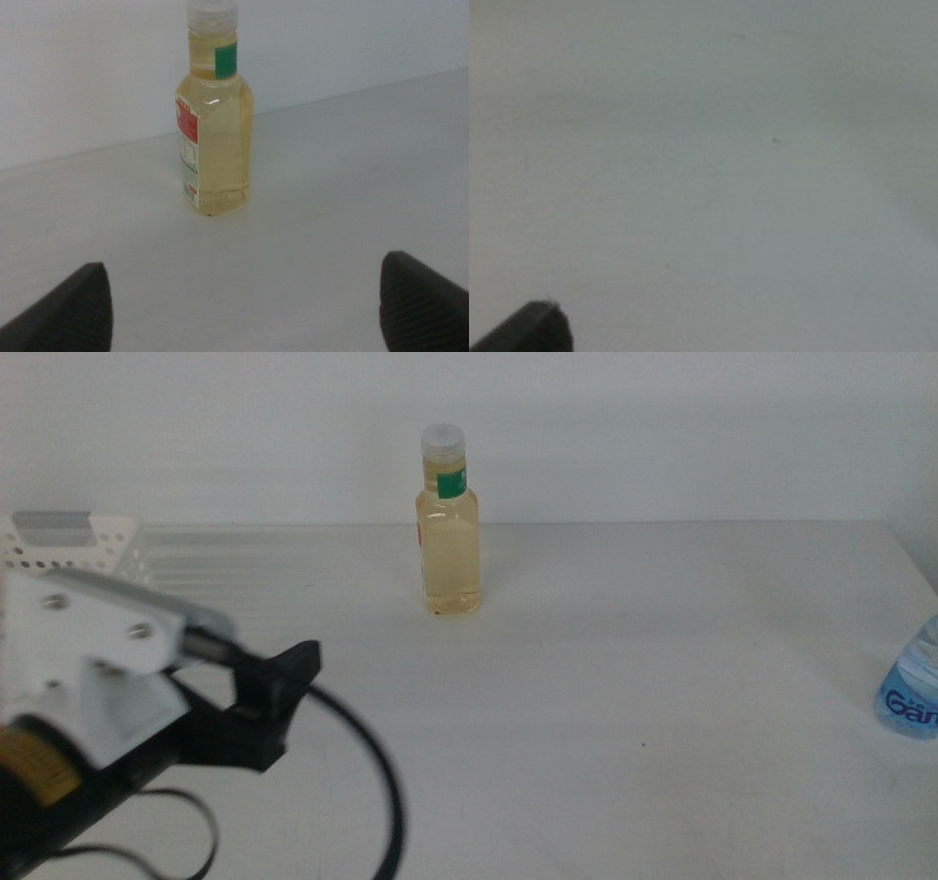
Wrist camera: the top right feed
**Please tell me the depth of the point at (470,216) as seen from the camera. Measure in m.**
0.409 metres

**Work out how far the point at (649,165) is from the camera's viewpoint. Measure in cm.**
43.6 centimetres

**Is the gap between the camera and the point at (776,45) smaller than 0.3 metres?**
No

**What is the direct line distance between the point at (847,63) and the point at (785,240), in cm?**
17.4 centimetres

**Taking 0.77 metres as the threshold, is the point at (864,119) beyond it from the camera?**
No

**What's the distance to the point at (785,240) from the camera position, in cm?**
38.1 centimetres

